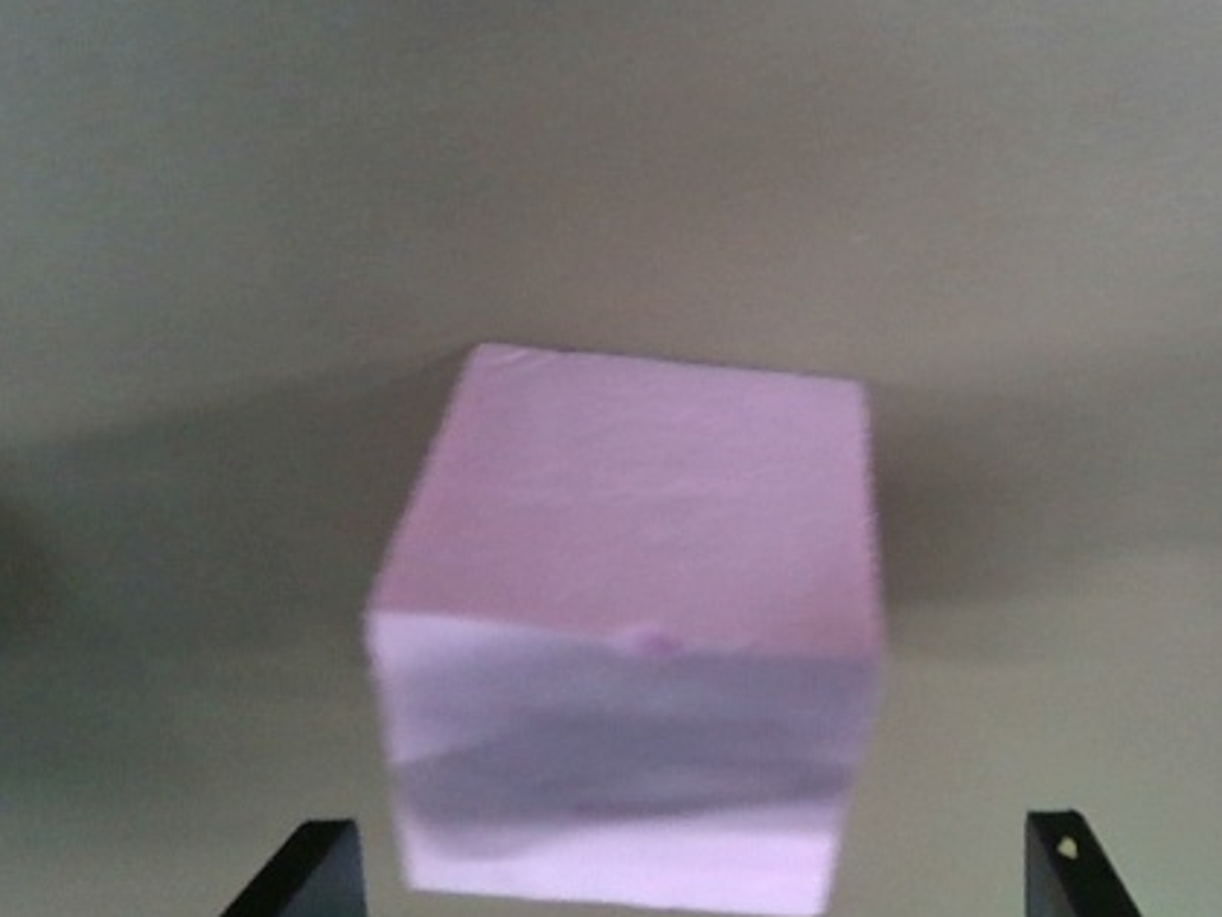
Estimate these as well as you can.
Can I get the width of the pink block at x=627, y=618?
6.2 cm
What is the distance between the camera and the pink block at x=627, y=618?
13.8 cm
